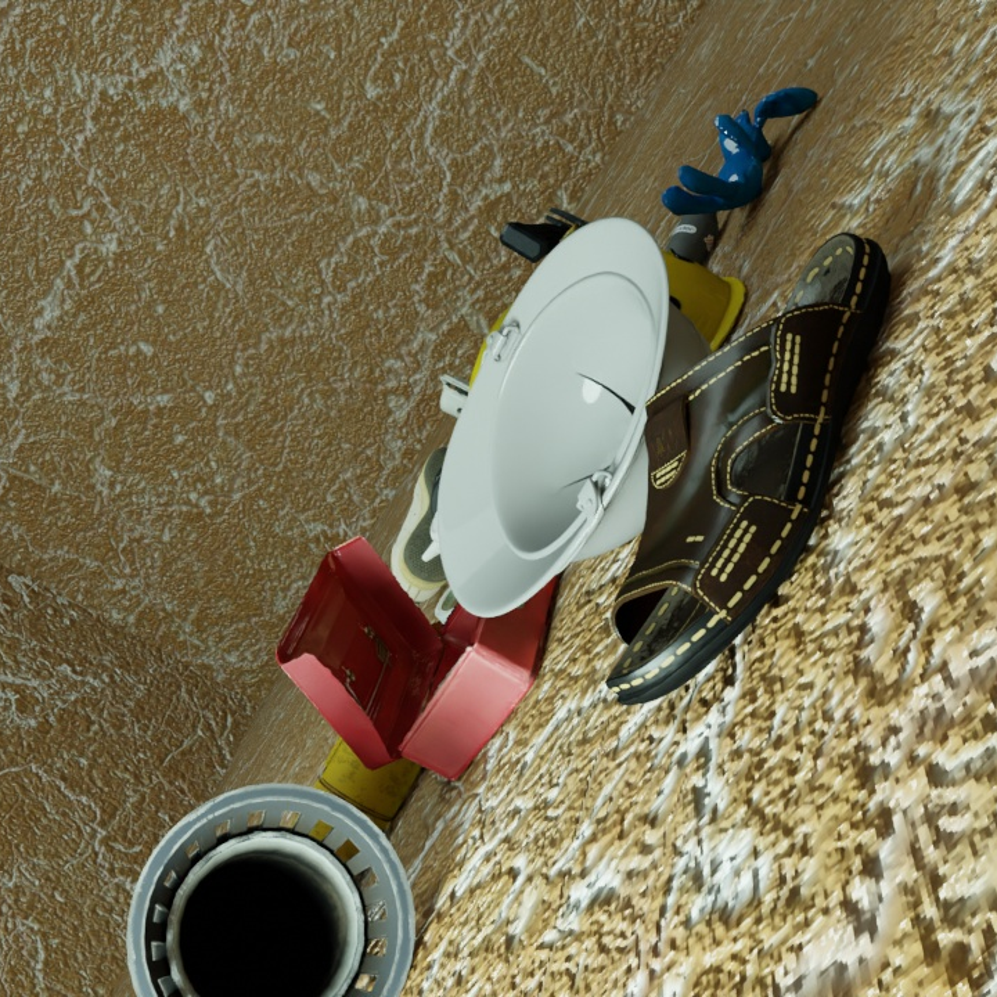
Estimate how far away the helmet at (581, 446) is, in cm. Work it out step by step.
Opposite edges: (637, 223), (491, 618)
Physical span across the view: about 26.6 cm
Span in the image = sqrt((637 - 491)^2 + (618 - 223)^2) = 421 px
Focal length: about 1270 px
Depth = focal length * physical span / span in the image = 1270 * 26.6 / 421 = 80.2 cm
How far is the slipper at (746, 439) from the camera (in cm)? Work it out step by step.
Opposite edges: (833, 236), (687, 680)
Physical span across the view: about 22.1 cm
Span in the image = sqrt((833 - 687)^2 + (680 - 236)^2) = 467 px
Depth = focal length * physical span / span in the image = 1270 * 22.1 / 467 = 60.1 cm
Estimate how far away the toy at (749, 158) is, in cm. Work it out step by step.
Opposite edges: (786, 88), (693, 215)
Physical span across the view: about 13.2 cm
Span in the image = sqrt((786 - 693)^2 + (215 - 88)^2) = 157 px
Depth = focal length * physical span / span in the image = 1270 * 13.2 / 157 = 106.8 cm
